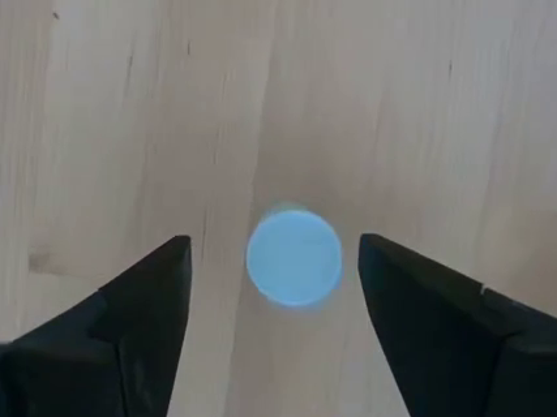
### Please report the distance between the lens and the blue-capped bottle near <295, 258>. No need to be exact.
11 cm or so.

